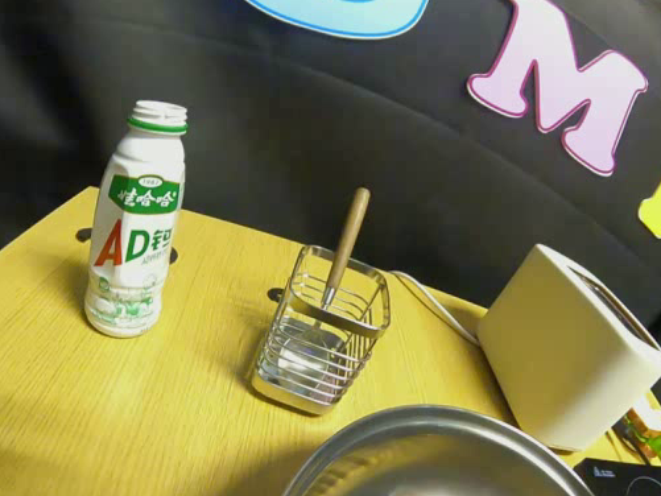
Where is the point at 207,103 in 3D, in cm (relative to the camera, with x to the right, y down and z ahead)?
(-16.5, -24.8, 58.1)

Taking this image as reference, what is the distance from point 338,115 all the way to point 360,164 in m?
0.094

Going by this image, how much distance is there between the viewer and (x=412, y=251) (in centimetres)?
74.7

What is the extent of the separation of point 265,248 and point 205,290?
0.509 feet

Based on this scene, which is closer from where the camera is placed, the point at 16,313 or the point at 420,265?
the point at 16,313

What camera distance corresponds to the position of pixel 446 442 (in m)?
0.255

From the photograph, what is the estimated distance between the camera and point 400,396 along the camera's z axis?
14.70 inches

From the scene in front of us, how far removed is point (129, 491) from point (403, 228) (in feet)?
2.033

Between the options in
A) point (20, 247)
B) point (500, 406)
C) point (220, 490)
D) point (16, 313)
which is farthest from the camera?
point (500, 406)

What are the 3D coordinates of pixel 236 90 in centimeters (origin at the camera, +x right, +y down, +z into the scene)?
(-12.2, -26.8, 58.1)

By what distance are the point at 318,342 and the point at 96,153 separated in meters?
0.492

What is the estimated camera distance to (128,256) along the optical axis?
0.873 ft

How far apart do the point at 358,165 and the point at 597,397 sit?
495mm

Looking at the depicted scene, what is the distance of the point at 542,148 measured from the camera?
26.46 inches

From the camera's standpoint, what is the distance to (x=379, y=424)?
0.748 ft

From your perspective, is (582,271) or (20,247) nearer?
(20,247)

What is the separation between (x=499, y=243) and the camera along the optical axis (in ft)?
2.477

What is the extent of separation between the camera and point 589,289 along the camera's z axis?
0.392 m

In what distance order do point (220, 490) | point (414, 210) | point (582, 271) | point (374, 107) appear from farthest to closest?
point (414, 210), point (374, 107), point (582, 271), point (220, 490)

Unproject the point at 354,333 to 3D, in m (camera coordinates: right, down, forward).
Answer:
(0.016, 0.060, 0.267)

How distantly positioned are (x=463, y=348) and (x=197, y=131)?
504mm

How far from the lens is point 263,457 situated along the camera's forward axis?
0.249 m

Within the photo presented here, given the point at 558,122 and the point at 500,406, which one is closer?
the point at 500,406
